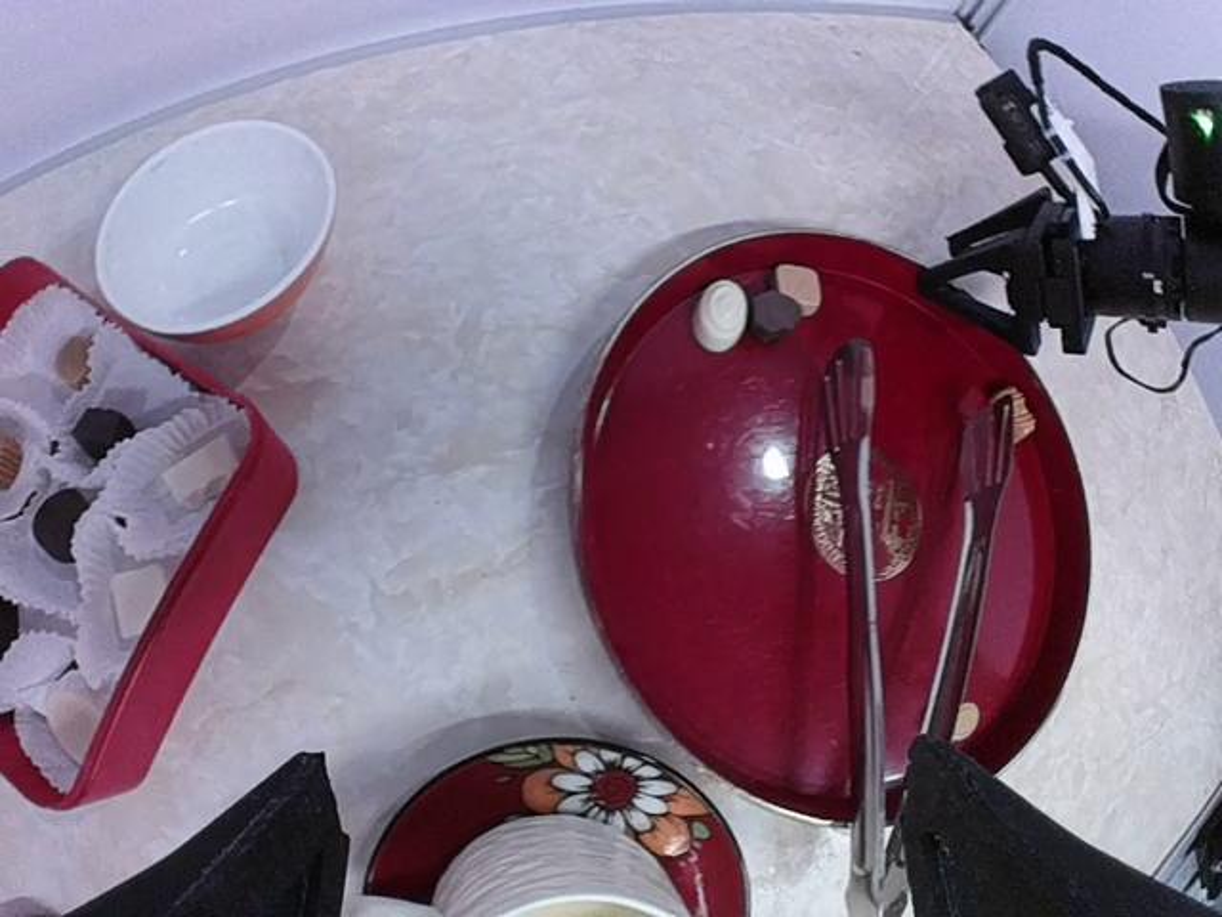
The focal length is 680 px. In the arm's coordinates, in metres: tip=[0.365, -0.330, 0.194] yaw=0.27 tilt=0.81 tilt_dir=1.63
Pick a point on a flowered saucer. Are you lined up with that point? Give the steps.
Flowered saucer: pixel (613, 784)
Where the gripper would land if lowered straight down: (528, 726)
Error right in the image ≈ 0.033 m
Error up in the image ≈ -0.024 m
Image right, in the arm's axes = (cos(yaw), sin(yaw)) = (cos(0.27), sin(0.27)) = (0.964, 0.267)
Image up, in the arm's axes = (-sin(yaw), cos(yaw)) = (-0.267, 0.964)
Move = error right × image right + error up × image up = 0.033 × (0.964, 0.267) + (-0.024) × (-0.267, 0.964) = (0.038, -0.014) m
Target = tip + move = (0.365, -0.330) + (0.038, -0.014) = (0.403, -0.344) m
Distance to move = √(0.038² + (-0.014)²) = 0.040 m
Lined up (within 0.02 m)? 0.040 ≥ 0.02, so no
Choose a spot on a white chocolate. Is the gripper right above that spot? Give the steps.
White chocolate: pixel (201, 476)
Where the gripper would land if lowered straight down: (528, 726)
Error right in the image ≈ -0.142 m
Error up in the image ≈ 0.095 m
Image right, in the arm's axes = (cos(yaw), sin(yaw)) = (cos(0.27), sin(0.27)) = (0.964, 0.267)
Image up, in the arm's axes = (-sin(yaw), cos(yaw)) = (-0.267, 0.964)
Move = error right × image right + error up × image up = -0.142 × (0.964, 0.267) + 0.095 × (-0.267, 0.964) = (-0.162, 0.054) m
Target = tip + move = (0.365, -0.330) + (-0.162, 0.054) = (0.203, -0.276) m
Distance to move = √((-0.162)² + 0.054²) = 0.171 m
Lined up (within 0.02 m)? 0.171 ≥ 0.02, so no
